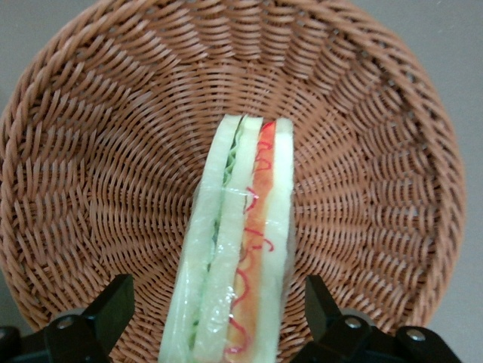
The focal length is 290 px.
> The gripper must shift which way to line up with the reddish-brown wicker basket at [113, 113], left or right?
Left.
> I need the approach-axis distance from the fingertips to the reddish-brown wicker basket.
Around 6.6 cm.
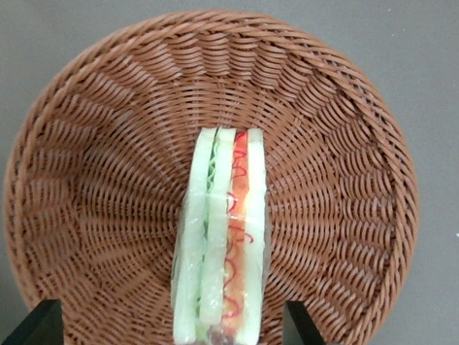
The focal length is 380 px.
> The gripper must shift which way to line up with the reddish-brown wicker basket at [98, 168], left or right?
Left.
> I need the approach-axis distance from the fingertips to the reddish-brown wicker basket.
Around 14.8 cm.
